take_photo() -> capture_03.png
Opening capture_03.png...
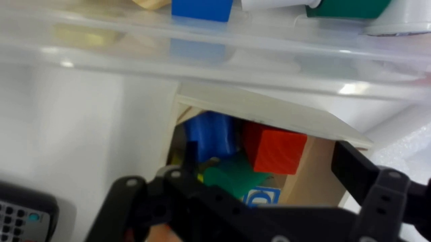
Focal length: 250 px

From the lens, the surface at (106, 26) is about 6.7 inches away.
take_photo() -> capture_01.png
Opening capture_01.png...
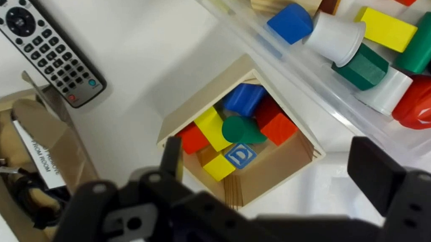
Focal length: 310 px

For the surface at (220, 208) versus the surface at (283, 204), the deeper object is the surface at (283, 204).
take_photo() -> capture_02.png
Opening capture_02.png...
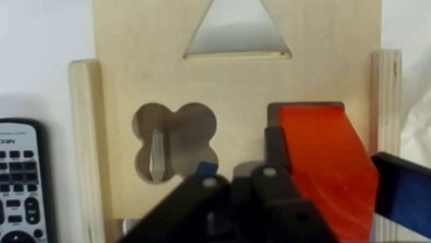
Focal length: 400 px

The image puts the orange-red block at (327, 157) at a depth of 5.5 inches.
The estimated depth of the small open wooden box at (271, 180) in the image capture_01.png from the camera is 14.0 inches.
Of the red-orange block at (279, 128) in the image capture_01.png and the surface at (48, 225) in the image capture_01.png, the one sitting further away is the surface at (48, 225) in the image capture_01.png.
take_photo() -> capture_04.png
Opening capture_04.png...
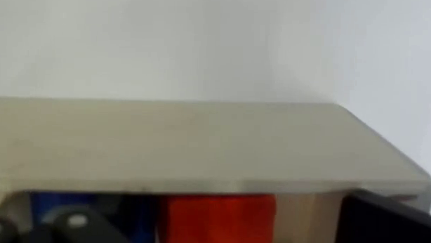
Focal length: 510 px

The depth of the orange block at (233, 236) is 6.6 inches.
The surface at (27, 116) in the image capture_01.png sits 7.7 inches from the camera.
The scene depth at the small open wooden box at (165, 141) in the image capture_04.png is 6.4 inches.
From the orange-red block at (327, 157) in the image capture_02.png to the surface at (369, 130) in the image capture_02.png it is 1.4 inches.
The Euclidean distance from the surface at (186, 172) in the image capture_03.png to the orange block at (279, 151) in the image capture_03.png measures 2.2 inches.
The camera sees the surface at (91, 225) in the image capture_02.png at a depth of 6.9 inches.
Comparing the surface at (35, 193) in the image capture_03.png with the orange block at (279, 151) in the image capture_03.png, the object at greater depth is the surface at (35, 193) in the image capture_03.png.
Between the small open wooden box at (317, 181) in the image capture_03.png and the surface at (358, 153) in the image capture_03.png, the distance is 2.5 inches.
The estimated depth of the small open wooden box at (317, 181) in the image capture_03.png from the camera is 7.7 inches.
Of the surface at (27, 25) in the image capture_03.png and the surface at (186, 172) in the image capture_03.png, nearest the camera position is the surface at (186, 172) in the image capture_03.png.
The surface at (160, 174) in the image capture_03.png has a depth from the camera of 4.8 inches.
